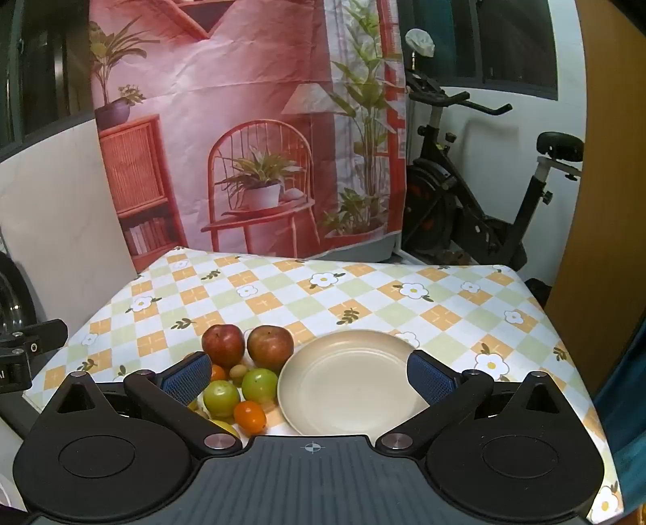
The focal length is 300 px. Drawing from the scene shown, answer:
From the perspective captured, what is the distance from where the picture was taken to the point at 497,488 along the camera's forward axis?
0.04 metres

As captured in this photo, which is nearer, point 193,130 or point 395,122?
point 193,130

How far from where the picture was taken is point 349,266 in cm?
65.8

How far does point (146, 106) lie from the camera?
733 mm

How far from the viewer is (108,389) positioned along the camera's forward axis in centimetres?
7.6

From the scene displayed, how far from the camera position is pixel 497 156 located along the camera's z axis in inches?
47.35

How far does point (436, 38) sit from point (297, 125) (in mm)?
1264

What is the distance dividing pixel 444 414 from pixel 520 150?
1.54 meters

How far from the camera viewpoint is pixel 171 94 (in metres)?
0.75

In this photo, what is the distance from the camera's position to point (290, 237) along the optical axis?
122.4cm

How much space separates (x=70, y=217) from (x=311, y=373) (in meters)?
1.25

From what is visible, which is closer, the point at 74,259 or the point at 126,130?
the point at 126,130

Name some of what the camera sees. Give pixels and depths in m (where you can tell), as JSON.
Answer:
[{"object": "table", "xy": [404, 291], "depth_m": 0.558}, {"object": "exercise bike", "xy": [476, 231]}, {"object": "beige empty plate", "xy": [351, 384], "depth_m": 0.378}, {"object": "tiny yellowish fruit", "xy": [237, 370], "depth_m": 0.390}, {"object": "pink printed backdrop", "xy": [242, 121], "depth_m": 0.916}]

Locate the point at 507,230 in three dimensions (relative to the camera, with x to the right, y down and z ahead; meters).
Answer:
(0.825, -0.215, 1.046)

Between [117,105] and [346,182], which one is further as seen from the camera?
[346,182]

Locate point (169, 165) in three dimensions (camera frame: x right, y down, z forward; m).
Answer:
(-0.464, -0.386, 0.865)

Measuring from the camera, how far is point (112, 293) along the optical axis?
1.20 metres

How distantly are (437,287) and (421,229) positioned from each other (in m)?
1.05
